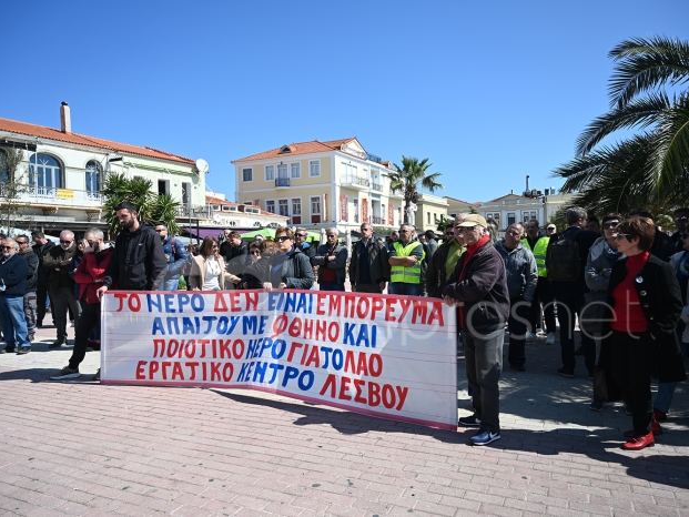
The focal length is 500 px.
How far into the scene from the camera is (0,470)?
12.6 ft

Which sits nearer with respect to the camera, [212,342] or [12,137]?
[212,342]

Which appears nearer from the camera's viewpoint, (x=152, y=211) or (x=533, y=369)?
(x=533, y=369)

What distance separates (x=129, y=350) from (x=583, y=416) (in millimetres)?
5220

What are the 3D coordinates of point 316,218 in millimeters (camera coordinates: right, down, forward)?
(-3125, -4562, 56847)

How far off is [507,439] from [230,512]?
240 centimetres

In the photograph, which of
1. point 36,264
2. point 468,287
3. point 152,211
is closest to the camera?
point 468,287

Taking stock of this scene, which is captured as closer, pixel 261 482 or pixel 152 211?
pixel 261 482

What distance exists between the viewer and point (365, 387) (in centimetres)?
501

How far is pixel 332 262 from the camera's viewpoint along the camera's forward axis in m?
8.28

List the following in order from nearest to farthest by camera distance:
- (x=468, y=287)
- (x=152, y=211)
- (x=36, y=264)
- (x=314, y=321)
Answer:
(x=468, y=287) → (x=314, y=321) → (x=36, y=264) → (x=152, y=211)

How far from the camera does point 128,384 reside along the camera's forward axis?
631 cm

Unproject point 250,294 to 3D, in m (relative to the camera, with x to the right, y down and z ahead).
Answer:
(-1.12, 0.43, 5.97)

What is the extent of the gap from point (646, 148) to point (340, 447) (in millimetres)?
7091

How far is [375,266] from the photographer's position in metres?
8.53

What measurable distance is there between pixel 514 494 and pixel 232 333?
369 centimetres

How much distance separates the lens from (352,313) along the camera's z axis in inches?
205

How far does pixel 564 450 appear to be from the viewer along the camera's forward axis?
403 cm

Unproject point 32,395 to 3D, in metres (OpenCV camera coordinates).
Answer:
(-3.64, 1.60, 5.92)

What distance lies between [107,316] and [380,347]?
11.9 ft

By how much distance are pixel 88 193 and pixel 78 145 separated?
10.8 feet

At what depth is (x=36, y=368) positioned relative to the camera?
7251 millimetres

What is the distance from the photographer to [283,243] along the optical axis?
23.7 ft
